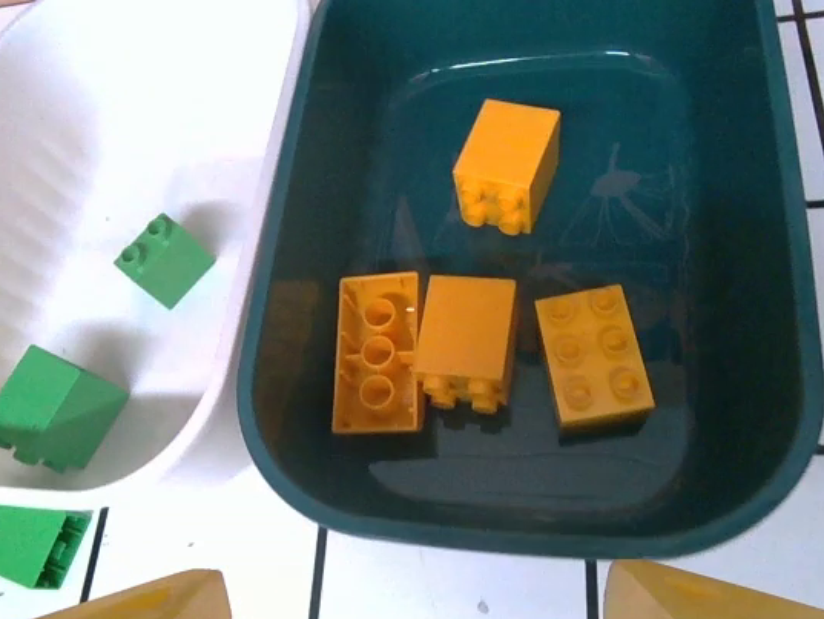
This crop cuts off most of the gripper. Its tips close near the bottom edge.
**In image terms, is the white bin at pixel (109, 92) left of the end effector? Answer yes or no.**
Yes.

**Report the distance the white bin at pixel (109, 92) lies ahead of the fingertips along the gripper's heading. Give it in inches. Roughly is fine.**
Approx. 11 inches.

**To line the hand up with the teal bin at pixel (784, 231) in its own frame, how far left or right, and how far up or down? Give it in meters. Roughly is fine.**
Go 0.11 meters to the right and 0.03 meters up.

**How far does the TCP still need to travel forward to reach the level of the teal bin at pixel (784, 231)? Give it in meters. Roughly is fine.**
0.10 meters forward.

